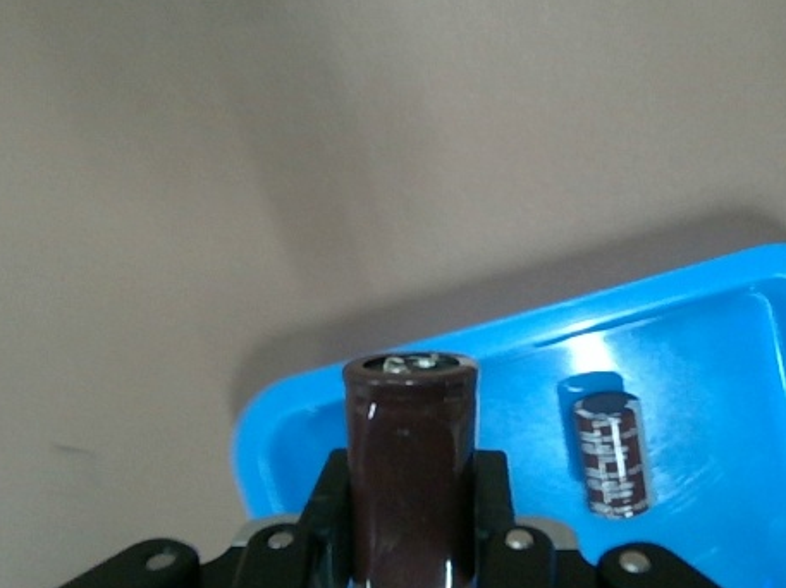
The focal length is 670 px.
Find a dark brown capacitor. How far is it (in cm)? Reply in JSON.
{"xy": [408, 401], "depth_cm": 13.4}
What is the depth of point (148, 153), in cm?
27.8
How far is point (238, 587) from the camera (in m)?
0.103
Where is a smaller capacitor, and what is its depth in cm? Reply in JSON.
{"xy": [607, 416], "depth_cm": 27.0}
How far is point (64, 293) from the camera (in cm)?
28.6
